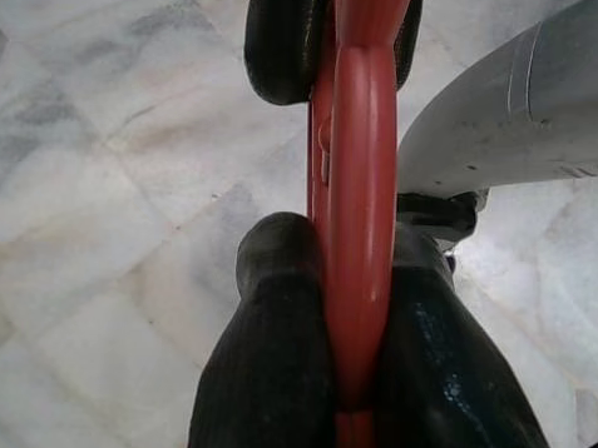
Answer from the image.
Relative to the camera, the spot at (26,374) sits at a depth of 75 cm.
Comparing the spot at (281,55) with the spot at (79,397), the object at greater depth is the spot at (79,397).
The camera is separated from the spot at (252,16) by 10 cm.
